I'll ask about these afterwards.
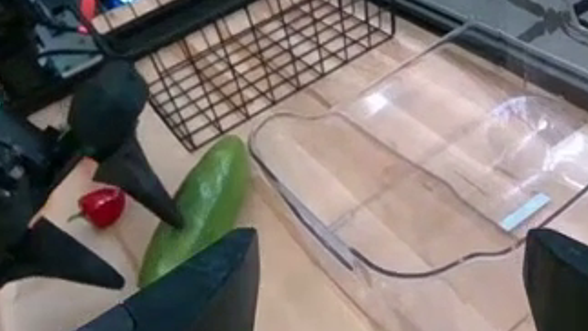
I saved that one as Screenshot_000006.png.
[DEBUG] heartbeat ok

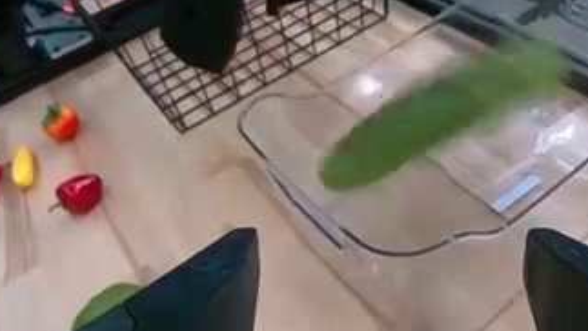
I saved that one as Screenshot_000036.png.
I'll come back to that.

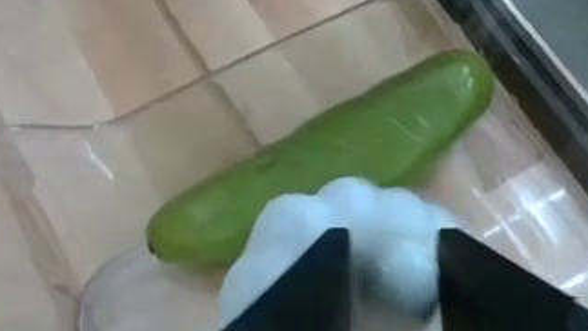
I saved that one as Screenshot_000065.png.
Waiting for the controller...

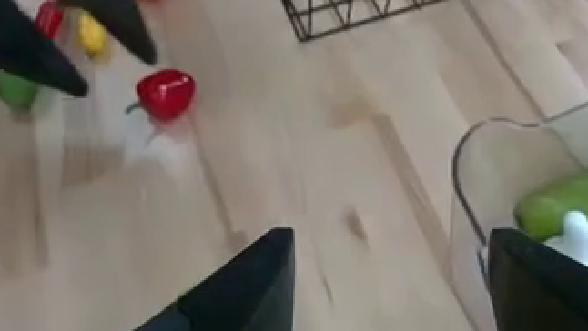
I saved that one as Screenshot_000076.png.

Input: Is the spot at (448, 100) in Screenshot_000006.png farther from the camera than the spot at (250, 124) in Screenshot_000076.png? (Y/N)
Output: Y
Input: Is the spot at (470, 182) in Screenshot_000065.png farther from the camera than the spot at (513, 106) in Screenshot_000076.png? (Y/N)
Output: N
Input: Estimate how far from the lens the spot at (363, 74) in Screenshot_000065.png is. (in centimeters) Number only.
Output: 30.5
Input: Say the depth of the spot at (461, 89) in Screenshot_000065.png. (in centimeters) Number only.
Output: 24.9
